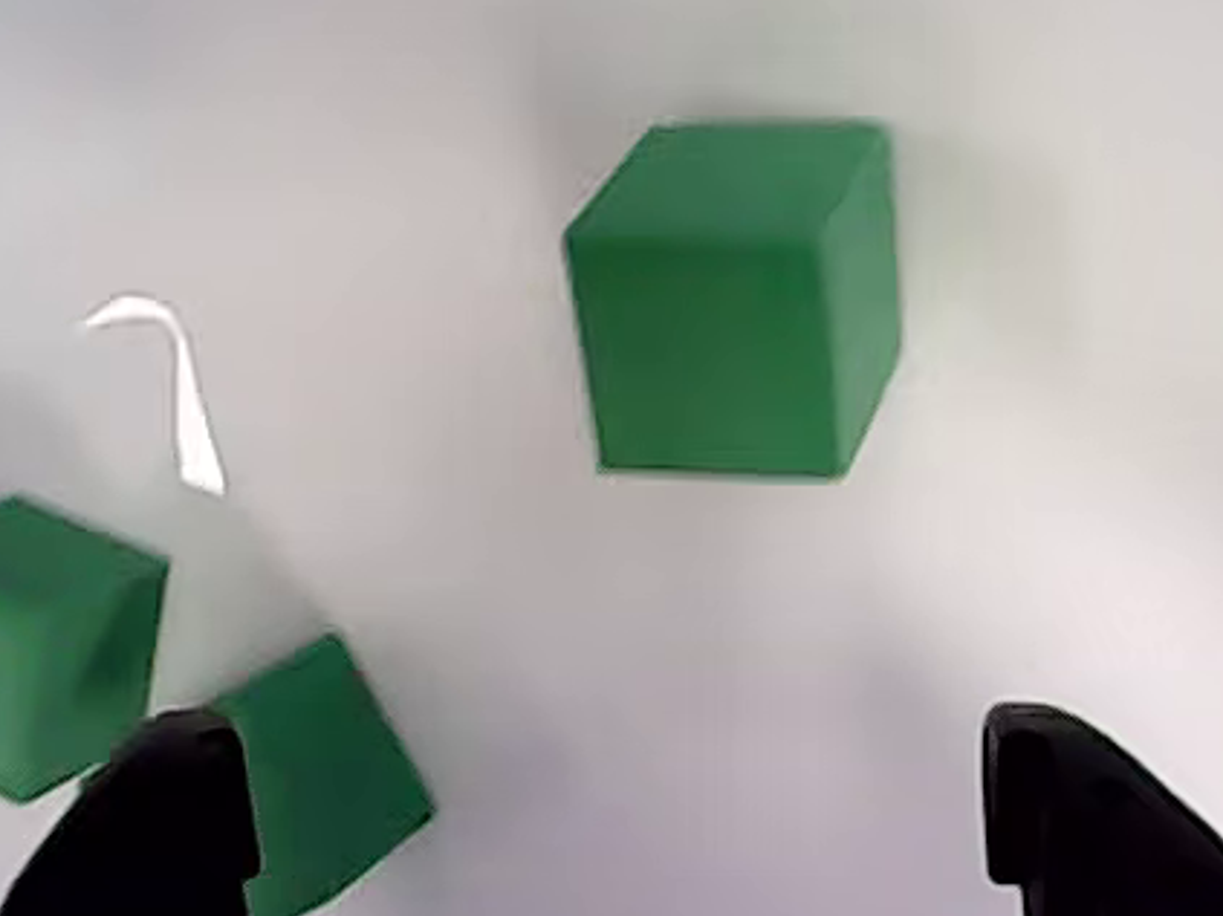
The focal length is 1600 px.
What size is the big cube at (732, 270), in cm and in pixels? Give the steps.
Physical size ≈ 2.9 cm
Edge pixels: (727, 121), (739, 474)
Size in pixels = √((739 - 727)² + (474 - 121)²) = 353 px
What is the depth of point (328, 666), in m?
0.150
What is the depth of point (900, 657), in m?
0.146
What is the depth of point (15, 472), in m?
0.156
